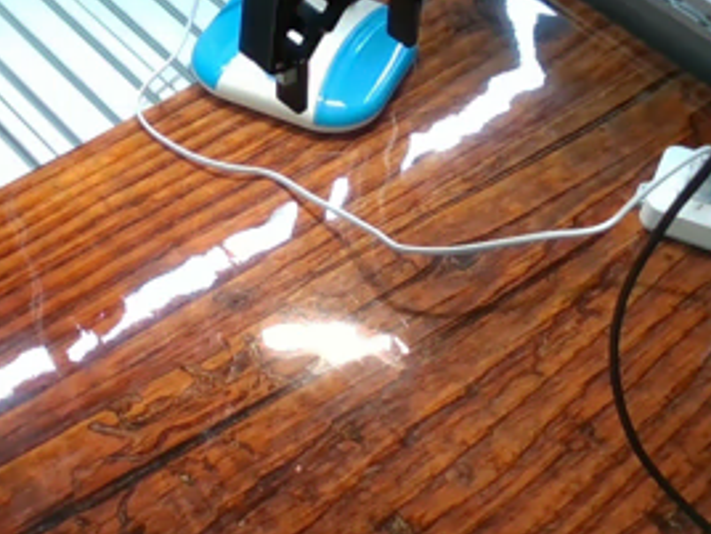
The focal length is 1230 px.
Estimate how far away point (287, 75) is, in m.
0.697
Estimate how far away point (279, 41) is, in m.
0.663
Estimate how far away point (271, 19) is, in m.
0.648
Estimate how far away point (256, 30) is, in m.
0.676
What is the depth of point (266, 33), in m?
0.656
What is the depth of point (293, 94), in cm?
71.1
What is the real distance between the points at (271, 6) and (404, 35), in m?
0.139
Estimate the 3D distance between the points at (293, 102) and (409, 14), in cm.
9.4
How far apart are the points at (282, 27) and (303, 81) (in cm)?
5.1
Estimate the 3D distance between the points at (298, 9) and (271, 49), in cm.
3.2
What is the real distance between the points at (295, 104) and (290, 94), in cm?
0.9
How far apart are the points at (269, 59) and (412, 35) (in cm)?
12.3
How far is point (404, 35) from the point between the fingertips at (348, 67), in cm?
4.3
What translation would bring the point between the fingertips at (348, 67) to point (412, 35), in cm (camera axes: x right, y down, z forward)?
3.9, -2.1, 0.7
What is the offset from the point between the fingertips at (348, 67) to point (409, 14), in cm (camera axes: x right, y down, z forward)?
3.7, -3.2, -0.2
